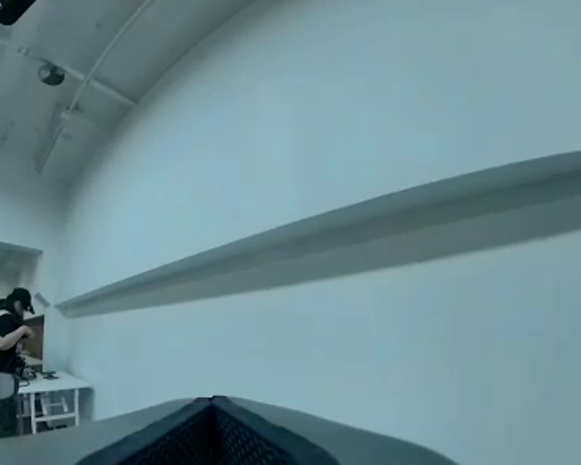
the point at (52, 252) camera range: 1.780 m
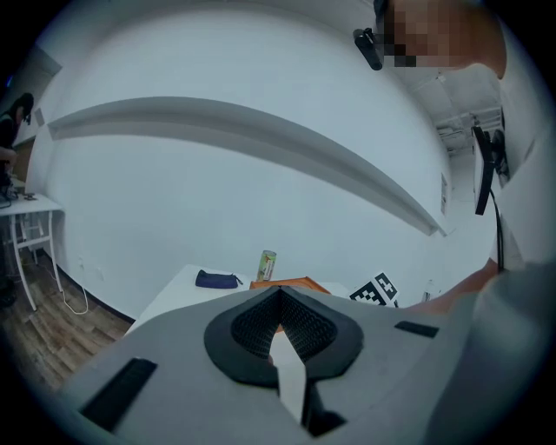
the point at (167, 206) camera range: 0.537 m
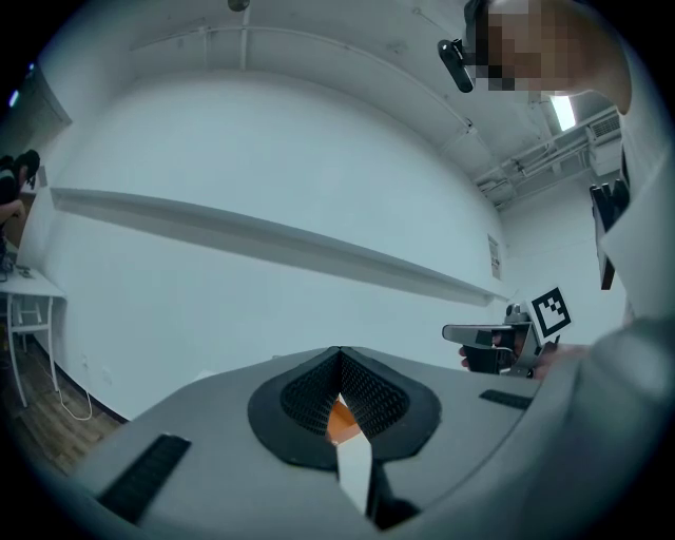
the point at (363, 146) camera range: 0.981 m
